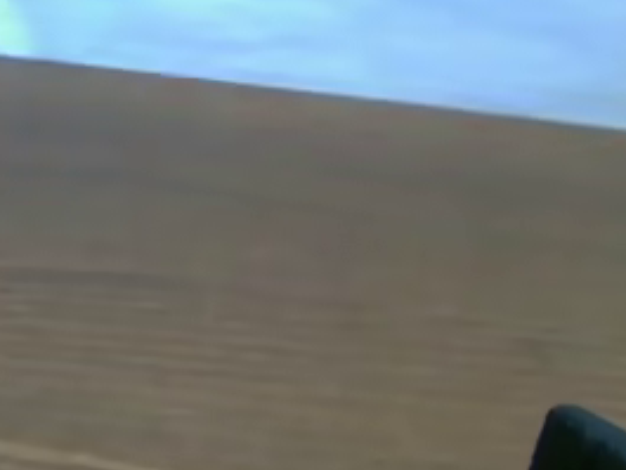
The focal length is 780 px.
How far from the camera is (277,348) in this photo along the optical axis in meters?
0.375

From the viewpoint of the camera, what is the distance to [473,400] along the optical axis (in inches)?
14.65

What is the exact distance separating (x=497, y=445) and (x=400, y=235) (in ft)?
0.515

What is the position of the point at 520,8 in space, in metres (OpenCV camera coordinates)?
(0.147, -0.166, 0.598)

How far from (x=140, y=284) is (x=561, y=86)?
391mm

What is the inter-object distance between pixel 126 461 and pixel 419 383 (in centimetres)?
14.2

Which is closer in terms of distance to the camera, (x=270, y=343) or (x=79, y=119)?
(x=270, y=343)

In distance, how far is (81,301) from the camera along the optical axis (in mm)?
377

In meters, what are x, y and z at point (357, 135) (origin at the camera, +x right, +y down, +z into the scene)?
(0.030, -0.072, 0.578)

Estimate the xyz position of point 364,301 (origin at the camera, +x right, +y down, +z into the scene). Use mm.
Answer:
(25, 34, 419)

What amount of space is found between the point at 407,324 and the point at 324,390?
7.0 cm

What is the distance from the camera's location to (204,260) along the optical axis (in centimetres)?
42.3

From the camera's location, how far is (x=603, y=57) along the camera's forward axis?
624mm

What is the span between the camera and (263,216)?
470 mm

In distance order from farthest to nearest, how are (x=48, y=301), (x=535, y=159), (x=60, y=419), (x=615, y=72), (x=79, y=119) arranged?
(x=615, y=72) > (x=535, y=159) > (x=79, y=119) > (x=48, y=301) > (x=60, y=419)

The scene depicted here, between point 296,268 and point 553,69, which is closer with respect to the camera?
point 296,268

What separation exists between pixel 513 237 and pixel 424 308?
103 mm

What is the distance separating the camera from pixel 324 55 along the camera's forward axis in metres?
0.614

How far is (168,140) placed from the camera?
1.738ft

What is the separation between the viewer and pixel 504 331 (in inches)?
16.45

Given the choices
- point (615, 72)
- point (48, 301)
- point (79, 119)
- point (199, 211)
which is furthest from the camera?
point (615, 72)

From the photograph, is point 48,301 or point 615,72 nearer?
point 48,301

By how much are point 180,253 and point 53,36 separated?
27.9cm
